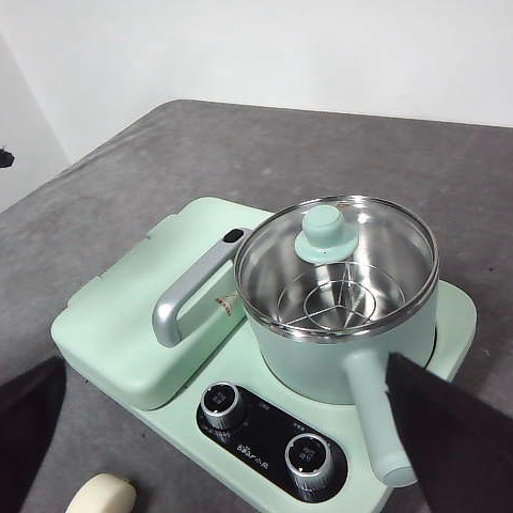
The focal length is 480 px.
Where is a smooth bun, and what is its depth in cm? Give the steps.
Position in the image: (105, 495)
Opposite edges: (76, 493), (136, 493)
Span in pixels = 136 - 76 = 60 px
True span ≈ 5.0 cm
Distance = focal length × true span / span in pixels = 480 × 5.0 / 60 = 40.0 cm
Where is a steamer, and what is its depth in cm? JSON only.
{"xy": [340, 290], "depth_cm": 39.8}
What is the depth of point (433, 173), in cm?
65.8
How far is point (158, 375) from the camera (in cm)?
41.3
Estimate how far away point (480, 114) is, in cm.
71.0
